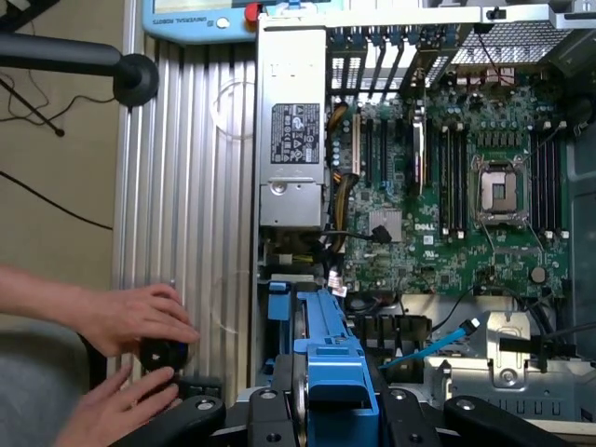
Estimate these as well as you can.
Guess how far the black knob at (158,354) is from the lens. 0.506 m
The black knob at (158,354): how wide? 0.036 m
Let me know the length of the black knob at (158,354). 0.066 m
